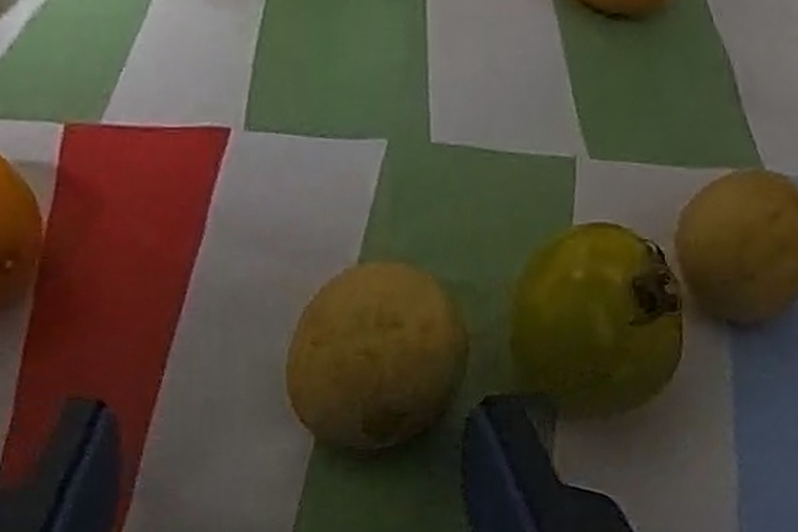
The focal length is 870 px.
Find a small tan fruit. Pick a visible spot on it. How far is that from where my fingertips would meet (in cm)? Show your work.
Where the fingertips would meet: at (298, 422), depth ≈ 12.9 cm
Small tan fruit: at (379, 355), depth ≈ 11.9 cm
Forward = object depth − fingertip depth = 11.9 − 12.9 = -1.0 cm
Right of the fingertips ≈ 1.1 cm
Down from the fingertips ≈ -1.2 cm
Distance = √(forward² + right² + down²) = √((-1.0)² + 1.1² + (-1.2)²) = 1.9 cm
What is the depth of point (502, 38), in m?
0.19
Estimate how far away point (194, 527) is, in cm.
12.7
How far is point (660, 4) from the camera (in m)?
0.19
